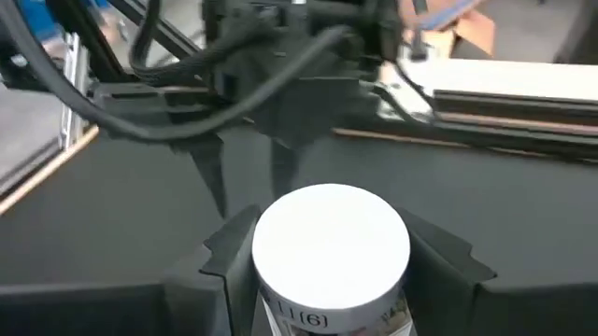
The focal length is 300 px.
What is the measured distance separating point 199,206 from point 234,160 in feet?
0.23

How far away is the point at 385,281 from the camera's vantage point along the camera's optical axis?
79 millimetres

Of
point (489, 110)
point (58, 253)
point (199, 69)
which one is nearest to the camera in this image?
point (199, 69)

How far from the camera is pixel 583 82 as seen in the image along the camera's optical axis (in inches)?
14.56

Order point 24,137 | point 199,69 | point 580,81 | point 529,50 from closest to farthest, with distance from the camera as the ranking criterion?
1. point 199,69
2. point 580,81
3. point 24,137
4. point 529,50

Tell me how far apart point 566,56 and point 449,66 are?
1.94 meters

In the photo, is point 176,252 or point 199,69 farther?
point 176,252

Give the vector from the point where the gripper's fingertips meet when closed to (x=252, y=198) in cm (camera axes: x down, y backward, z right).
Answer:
(1.0, -18.9, -5.7)

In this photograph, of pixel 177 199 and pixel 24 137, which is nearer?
pixel 177 199

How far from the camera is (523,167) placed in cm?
28.6

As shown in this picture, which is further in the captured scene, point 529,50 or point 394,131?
point 529,50

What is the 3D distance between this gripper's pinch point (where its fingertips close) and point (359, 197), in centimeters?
1.5

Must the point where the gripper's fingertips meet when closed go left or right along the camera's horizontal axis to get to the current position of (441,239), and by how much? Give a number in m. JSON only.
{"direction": "right", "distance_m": 0.028}

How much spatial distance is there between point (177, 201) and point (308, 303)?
26.3cm

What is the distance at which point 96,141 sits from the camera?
0.40m

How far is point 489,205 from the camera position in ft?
0.86

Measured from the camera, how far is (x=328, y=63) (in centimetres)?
14.0

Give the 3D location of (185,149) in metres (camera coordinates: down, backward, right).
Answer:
(-0.012, -0.178, -0.068)

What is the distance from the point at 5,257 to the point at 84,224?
2.76 inches

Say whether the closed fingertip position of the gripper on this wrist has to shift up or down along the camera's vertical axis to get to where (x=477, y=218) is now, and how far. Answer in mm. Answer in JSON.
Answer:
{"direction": "down", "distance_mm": 23}

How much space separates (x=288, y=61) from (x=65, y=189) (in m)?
0.34

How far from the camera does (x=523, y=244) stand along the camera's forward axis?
23.3 centimetres

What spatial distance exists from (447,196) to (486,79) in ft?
0.70

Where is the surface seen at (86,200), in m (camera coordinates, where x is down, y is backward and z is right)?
(0.033, -0.325, -0.233)

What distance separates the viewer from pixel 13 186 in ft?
1.17

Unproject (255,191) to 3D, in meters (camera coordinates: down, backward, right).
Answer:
(0.022, -0.304, -0.045)

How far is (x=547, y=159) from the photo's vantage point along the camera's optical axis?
0.29 m
